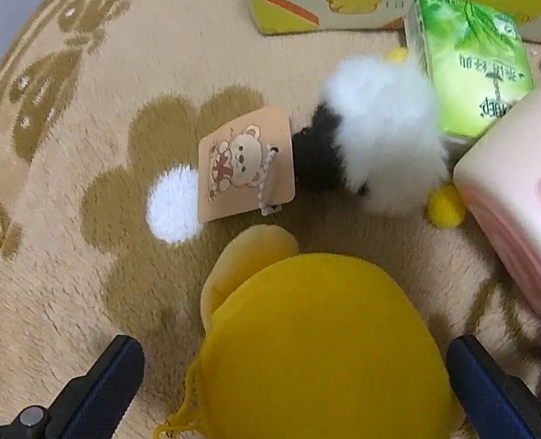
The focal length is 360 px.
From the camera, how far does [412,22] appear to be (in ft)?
0.446

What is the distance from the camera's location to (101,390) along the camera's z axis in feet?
0.252

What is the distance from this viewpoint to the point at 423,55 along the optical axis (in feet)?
0.412

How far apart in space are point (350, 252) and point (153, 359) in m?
0.094

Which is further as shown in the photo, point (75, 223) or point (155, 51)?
point (155, 51)

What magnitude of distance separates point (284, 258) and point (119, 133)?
0.121 metres

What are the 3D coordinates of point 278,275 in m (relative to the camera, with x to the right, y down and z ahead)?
(0.002, 0.017, 0.106)

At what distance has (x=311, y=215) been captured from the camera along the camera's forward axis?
5.70 inches

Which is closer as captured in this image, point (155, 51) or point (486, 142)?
point (486, 142)

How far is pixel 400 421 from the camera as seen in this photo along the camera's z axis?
8.4 cm

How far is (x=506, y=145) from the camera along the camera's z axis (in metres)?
0.087

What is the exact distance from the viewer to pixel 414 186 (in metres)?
0.110

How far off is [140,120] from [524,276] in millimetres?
187

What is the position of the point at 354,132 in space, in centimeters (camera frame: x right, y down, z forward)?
(2.6, -2.7, 10.8)

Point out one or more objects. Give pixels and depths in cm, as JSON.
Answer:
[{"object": "green tissue pack", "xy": [474, 70], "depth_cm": 11.5}, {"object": "beige patterned rug", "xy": [39, 146], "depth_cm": 19.4}, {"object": "round yellow plush", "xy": [323, 378], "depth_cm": 9.1}, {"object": "paper tag", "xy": [246, 164], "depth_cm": 13.8}]

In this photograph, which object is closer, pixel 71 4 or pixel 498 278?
pixel 498 278

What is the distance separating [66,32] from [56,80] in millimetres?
58

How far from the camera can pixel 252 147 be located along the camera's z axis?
13.7cm
